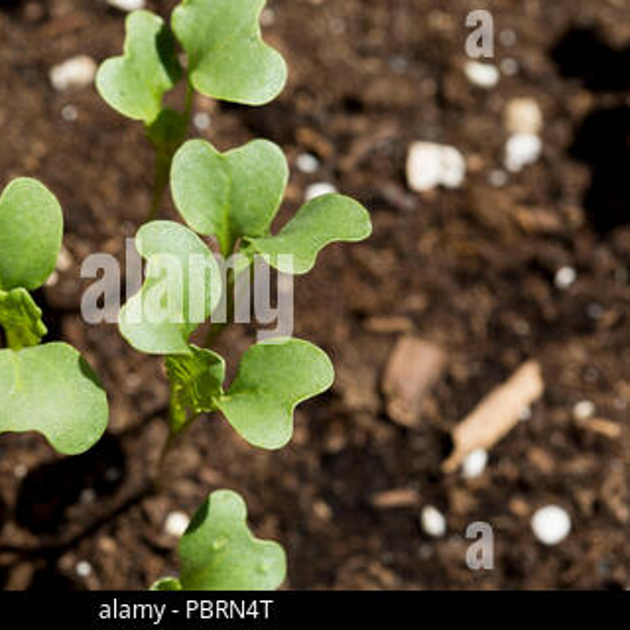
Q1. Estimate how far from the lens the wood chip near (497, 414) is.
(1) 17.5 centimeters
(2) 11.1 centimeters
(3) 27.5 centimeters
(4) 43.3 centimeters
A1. 1

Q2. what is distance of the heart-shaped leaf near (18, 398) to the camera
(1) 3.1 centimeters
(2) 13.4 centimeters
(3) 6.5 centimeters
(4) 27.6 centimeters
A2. 2

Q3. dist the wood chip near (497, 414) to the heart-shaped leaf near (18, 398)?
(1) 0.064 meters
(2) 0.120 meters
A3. 1

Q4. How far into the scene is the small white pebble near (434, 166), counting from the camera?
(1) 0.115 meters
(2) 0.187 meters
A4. 2

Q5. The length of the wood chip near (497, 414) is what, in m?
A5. 0.016 meters

